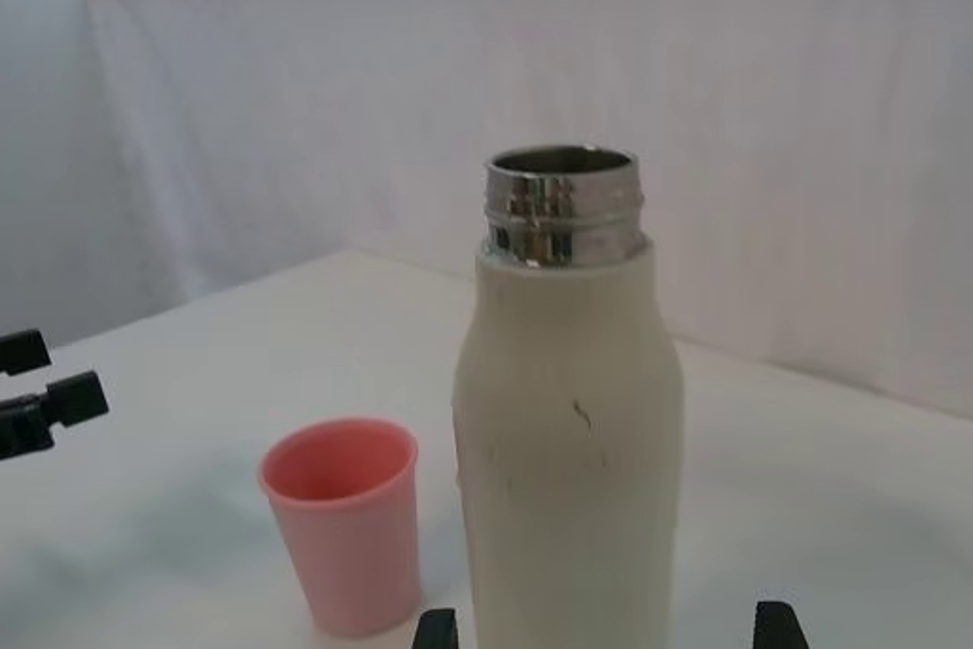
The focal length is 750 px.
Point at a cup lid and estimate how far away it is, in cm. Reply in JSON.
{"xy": [343, 528], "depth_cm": 30.2}
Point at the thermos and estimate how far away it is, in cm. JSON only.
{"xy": [566, 492], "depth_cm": 20.0}
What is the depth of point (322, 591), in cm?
32.5
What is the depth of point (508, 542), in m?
0.21
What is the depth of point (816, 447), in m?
0.48
